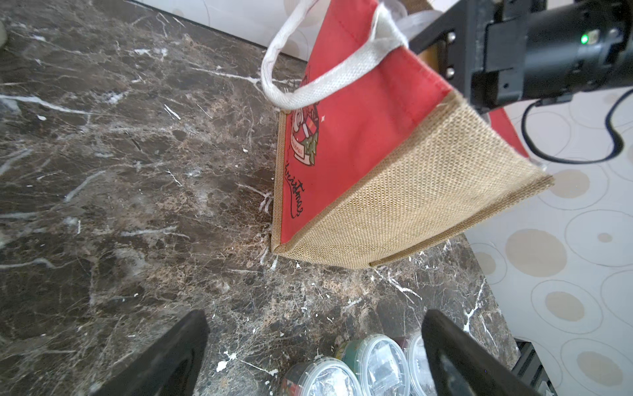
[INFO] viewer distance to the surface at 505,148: 15.1cm
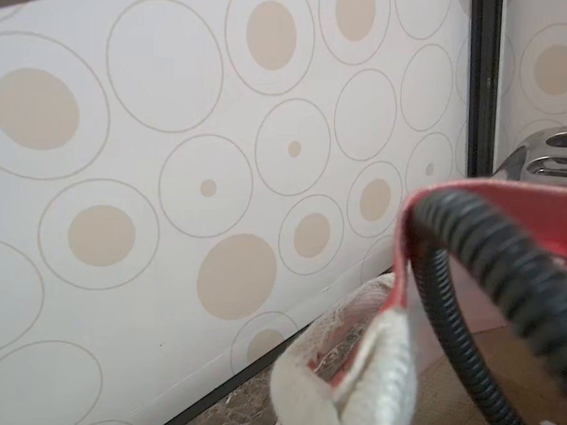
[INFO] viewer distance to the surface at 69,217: 41.0cm
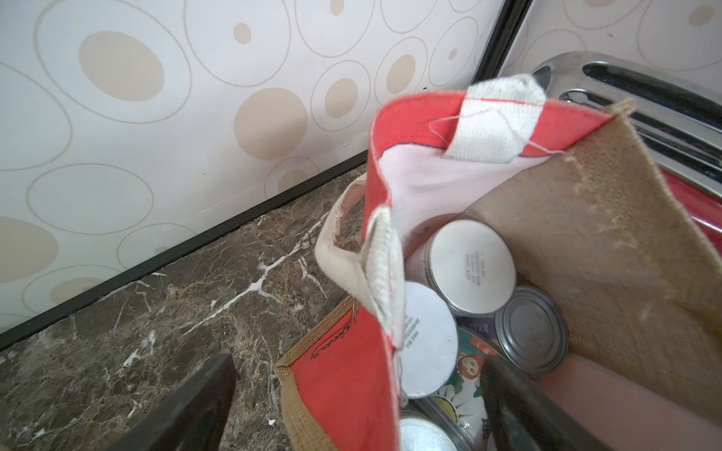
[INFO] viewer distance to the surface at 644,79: 24.9cm
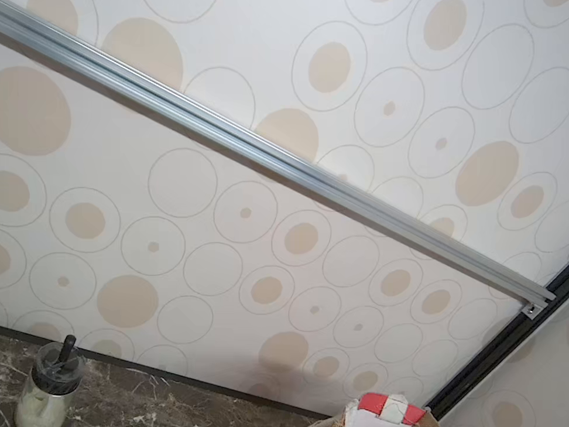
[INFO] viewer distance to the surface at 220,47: 52.2cm
